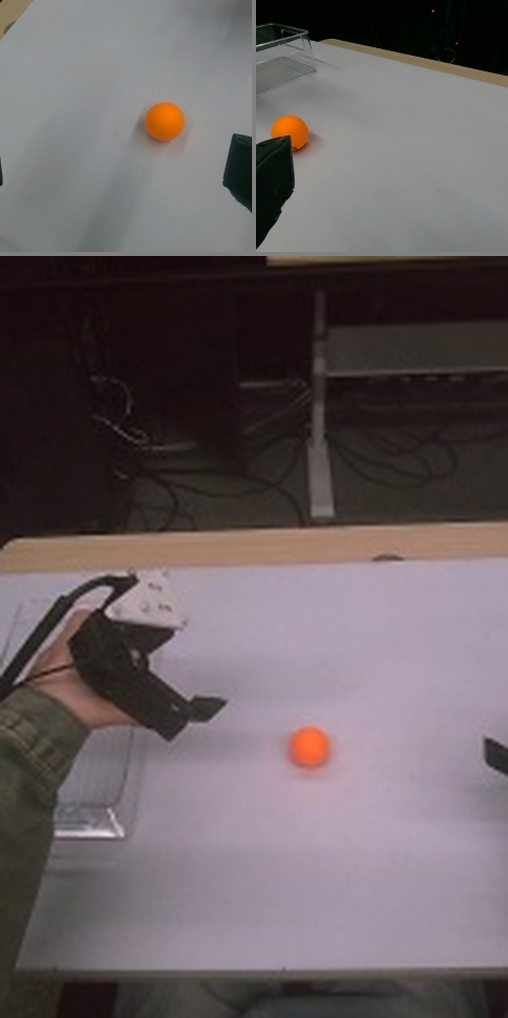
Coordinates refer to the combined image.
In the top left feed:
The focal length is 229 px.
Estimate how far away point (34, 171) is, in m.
0.264
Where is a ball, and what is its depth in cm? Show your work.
Location: (165, 121)
Edges: (144, 121), (185, 121)
Apparent size = 185 - 144 = 41 px
True size ≈ 4.1 cm
Depth = focal length · true size / apparent size = 229 · 4.1 / 41 = 22.9 cm
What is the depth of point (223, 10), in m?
0.335
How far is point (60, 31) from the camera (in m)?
0.368
